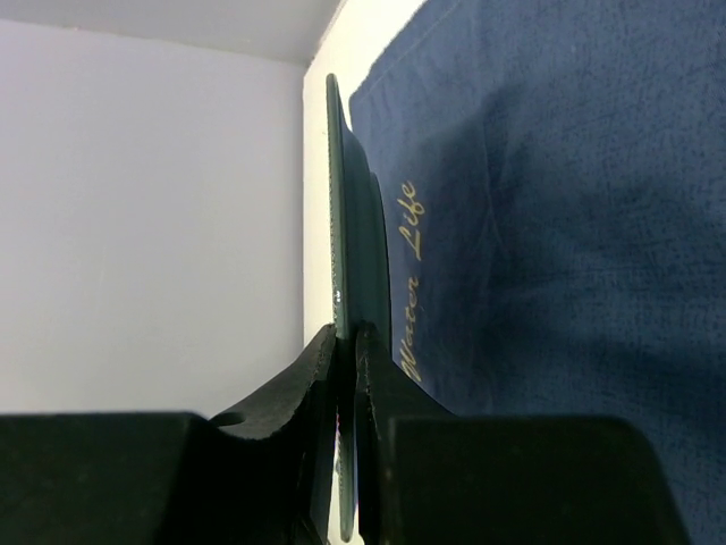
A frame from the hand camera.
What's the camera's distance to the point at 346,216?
0.152 meters
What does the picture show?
It shows a gripper's black fingers holding a thin, dark object in front of a cloth with writing on it.
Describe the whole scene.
A dark gripper holds a thin, dark greenish object seen edge-on. Behind it, a blue cloth with lettering lies on a pale surface. A plain light grey area fills the left side.
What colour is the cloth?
The cloth is dark blue.
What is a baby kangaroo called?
A joey.
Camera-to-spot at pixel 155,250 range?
0.698 meters
